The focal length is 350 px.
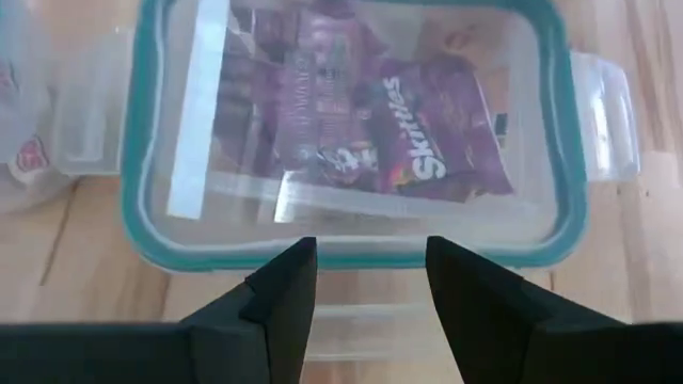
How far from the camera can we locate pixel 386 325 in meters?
0.17

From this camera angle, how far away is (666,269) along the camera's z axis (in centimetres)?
19.9

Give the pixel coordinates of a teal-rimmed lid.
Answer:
(352,139)

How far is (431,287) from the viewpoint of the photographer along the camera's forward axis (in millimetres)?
103

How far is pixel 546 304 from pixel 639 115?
239mm

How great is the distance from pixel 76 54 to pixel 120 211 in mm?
100

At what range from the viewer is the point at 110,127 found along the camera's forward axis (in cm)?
18.6

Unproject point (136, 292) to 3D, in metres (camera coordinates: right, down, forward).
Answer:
(-0.102, 0.047, 0.167)

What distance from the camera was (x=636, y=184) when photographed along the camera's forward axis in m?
0.21

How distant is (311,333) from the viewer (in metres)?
0.17

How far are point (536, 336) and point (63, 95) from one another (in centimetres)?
24.1

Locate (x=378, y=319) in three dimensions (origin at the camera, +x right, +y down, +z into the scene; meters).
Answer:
(0.017, 0.062, 0.175)

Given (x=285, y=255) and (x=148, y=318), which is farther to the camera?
(x=148, y=318)

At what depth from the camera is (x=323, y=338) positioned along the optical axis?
0.17 meters

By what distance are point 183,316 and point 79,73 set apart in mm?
150

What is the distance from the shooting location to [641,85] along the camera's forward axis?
234mm

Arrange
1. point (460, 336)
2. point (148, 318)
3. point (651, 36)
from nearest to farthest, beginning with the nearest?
point (460, 336) → point (148, 318) → point (651, 36)

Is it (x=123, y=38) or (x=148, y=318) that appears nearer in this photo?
(x=148, y=318)
